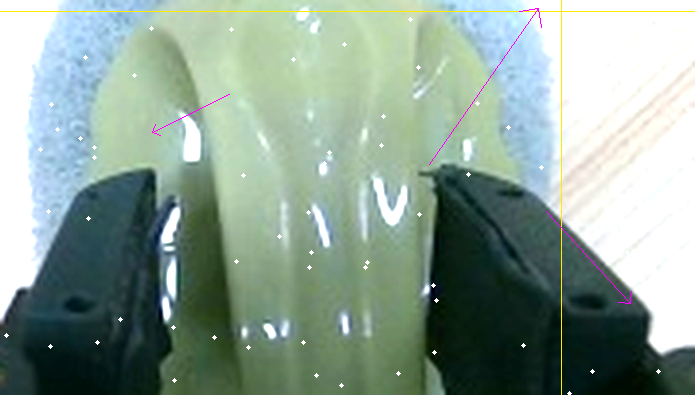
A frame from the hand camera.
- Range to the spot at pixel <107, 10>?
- ~14 cm
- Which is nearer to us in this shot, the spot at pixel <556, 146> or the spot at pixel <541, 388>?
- The spot at pixel <541, 388>
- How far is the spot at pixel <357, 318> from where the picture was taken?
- ~9 cm
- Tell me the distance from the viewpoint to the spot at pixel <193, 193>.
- ~10 cm
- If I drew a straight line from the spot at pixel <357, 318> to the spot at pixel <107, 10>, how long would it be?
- ~8 cm
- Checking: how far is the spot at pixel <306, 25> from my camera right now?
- ~9 cm
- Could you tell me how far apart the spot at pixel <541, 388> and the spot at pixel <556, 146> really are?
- ~8 cm
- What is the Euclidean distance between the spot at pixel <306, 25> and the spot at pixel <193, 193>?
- ~2 cm
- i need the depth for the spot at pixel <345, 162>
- ~9 cm
